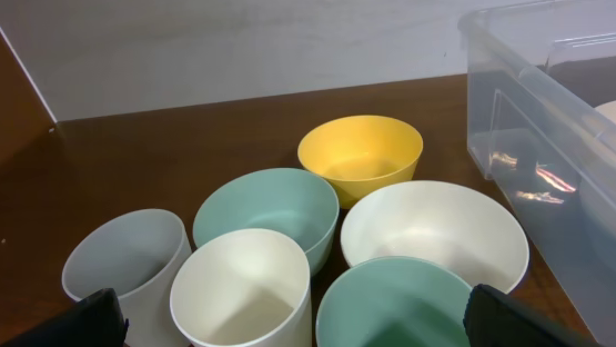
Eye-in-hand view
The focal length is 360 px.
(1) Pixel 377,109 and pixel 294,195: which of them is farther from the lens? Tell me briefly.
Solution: Probably pixel 377,109.
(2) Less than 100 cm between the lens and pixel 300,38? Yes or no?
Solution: yes
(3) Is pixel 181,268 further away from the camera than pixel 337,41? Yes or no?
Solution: no
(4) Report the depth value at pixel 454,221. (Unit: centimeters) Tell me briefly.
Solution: 28.7 cm or so.
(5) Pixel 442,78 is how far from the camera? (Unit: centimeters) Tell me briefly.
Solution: Roughly 56.8 cm from the viewpoint.
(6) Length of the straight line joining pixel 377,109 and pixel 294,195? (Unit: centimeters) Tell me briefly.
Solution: Just about 23.3 cm.
